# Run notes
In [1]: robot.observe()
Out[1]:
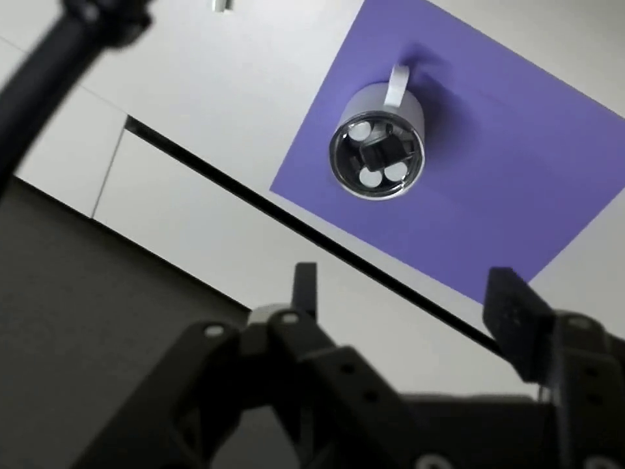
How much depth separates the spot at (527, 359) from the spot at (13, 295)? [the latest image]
42.3 centimetres.
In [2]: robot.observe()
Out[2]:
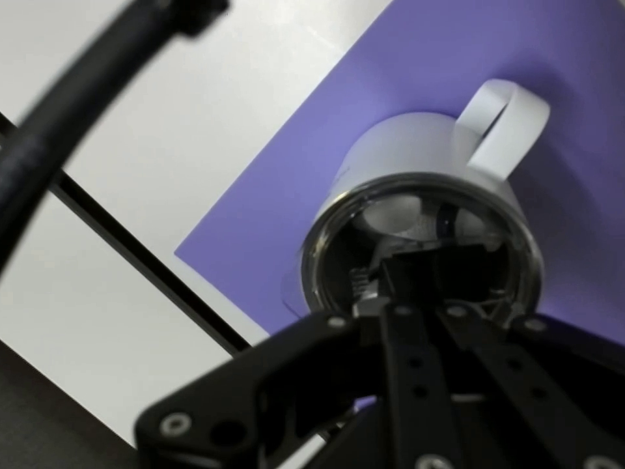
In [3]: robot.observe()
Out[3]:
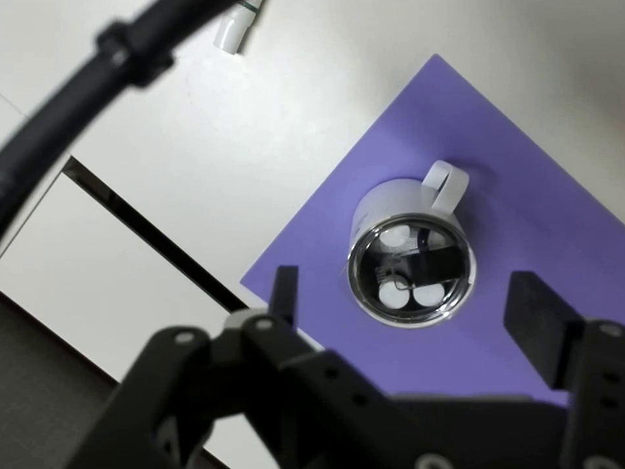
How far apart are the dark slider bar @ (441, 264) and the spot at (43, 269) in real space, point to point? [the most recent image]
38.3 centimetres.
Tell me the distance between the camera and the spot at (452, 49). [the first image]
45.4 centimetres.
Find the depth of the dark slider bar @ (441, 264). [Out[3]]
31.5 centimetres.
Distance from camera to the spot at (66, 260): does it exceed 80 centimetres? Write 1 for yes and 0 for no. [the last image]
0
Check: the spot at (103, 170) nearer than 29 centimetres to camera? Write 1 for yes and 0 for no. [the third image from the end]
0
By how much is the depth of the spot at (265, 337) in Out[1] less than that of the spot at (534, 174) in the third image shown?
25.8 centimetres.
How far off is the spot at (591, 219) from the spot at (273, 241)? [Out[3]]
26.7 centimetres.
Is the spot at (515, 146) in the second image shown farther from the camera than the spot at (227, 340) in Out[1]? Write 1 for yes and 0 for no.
1
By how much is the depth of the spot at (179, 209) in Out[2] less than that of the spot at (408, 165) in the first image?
13.3 centimetres.
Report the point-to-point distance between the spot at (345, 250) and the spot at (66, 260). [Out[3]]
27.1 centimetres.
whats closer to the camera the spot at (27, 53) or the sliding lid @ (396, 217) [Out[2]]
The sliding lid @ (396, 217).
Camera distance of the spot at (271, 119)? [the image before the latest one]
25.6 centimetres.
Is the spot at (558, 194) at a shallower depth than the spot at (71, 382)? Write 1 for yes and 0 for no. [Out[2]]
1
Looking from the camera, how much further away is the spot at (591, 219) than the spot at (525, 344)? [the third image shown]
23.4 centimetres.
